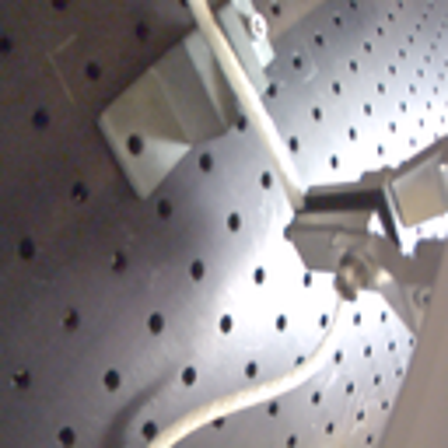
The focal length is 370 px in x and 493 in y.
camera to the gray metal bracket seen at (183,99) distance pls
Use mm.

134 mm

